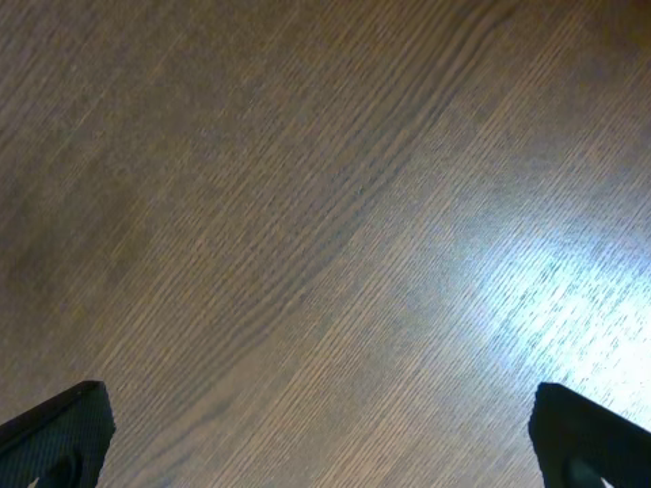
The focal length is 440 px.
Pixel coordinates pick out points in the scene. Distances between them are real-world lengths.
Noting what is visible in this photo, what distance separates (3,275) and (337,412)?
192 millimetres

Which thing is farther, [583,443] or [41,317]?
[41,317]

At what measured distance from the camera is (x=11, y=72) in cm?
21.8

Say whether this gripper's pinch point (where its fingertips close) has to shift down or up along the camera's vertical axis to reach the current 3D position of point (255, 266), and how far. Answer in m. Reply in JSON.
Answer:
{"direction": "up", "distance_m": 0.022}

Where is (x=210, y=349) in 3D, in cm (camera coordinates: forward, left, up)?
(23.7, 6.2, -5.7)

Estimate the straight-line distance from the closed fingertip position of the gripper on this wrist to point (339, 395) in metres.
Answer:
0.160

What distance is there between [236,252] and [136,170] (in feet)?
0.223

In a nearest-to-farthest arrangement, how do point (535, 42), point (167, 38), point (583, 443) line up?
point (583, 443), point (167, 38), point (535, 42)

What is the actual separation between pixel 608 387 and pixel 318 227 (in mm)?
199

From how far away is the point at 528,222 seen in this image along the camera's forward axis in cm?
25.3

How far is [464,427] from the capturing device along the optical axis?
0.838 ft

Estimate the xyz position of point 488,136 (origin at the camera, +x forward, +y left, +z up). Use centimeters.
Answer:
(24.8, -9.2, 6.1)

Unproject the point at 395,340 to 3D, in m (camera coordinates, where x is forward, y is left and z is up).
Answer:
(0.248, -0.039, -0.054)

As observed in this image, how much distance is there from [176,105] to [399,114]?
11.9 centimetres

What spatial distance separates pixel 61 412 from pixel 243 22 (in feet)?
0.698

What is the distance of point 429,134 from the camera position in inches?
9.61

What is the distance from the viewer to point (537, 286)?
25.6cm

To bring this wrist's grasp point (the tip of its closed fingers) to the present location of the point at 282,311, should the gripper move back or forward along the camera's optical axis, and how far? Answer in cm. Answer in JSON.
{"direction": "forward", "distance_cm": 14.5}

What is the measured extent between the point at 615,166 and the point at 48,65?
0.316 metres

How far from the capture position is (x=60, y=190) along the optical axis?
0.736 ft

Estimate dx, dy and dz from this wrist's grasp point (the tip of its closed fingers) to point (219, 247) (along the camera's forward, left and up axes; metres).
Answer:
(0.140, 0.055, 0.033)

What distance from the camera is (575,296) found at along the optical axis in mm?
259

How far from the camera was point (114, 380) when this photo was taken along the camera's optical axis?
23.3 cm

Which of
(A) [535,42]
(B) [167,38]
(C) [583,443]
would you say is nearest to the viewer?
(C) [583,443]

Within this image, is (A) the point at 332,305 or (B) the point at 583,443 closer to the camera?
(B) the point at 583,443

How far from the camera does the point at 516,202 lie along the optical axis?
0.825 ft

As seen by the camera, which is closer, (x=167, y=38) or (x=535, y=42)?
(x=167, y=38)
